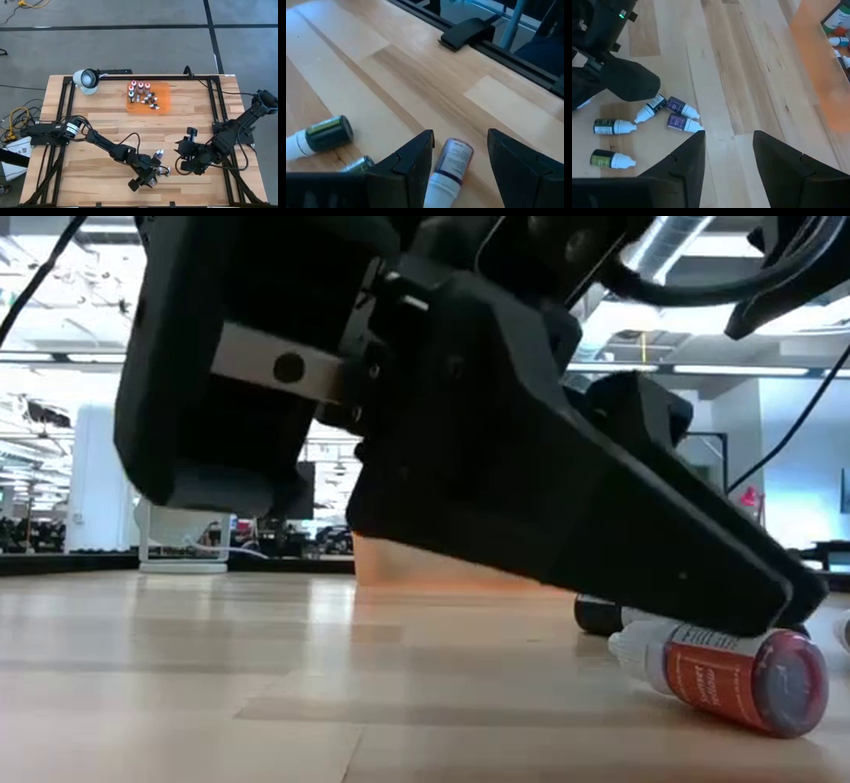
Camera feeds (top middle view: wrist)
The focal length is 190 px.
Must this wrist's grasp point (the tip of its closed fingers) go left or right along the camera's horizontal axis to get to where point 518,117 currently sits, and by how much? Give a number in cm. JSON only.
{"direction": "right", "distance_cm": 5.0}

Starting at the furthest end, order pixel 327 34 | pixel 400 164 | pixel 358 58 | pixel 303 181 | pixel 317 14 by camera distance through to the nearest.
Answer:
pixel 317 14 → pixel 327 34 → pixel 358 58 → pixel 400 164 → pixel 303 181

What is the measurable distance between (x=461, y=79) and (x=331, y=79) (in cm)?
11.7

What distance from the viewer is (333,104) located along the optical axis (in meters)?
0.162

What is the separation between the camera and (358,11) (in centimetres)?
25.3

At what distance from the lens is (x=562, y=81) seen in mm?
150

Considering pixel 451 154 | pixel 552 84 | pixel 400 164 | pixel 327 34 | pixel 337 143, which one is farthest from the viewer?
pixel 327 34

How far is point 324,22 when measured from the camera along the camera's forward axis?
24.2cm

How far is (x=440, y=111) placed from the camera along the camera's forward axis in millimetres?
147

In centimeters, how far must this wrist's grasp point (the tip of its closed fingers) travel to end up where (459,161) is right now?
1.3

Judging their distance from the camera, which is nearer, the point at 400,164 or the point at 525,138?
the point at 400,164

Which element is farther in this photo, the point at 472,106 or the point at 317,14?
the point at 317,14

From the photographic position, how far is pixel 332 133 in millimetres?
127

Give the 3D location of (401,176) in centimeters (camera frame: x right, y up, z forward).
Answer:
(-0.7, -2.2, 5.8)

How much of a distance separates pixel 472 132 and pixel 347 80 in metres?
0.121

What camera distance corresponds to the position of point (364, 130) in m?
0.144

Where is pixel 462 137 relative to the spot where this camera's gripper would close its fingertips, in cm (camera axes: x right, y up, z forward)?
(0.6, -0.4, 2.4)

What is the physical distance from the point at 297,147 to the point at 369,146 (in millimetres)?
42

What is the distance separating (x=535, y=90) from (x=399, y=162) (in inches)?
5.30

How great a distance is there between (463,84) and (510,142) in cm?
8.8

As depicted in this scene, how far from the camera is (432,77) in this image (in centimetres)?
17.0

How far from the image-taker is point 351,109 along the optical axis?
15.7 centimetres

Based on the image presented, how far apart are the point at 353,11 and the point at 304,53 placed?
0.088 meters

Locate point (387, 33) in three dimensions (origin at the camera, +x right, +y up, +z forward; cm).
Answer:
(-4.1, 7.9, 21.7)

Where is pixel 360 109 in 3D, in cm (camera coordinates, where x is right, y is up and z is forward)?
(-5.1, -0.4, 15.6)

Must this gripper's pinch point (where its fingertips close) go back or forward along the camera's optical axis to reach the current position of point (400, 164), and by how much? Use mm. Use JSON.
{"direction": "back", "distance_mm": 41}
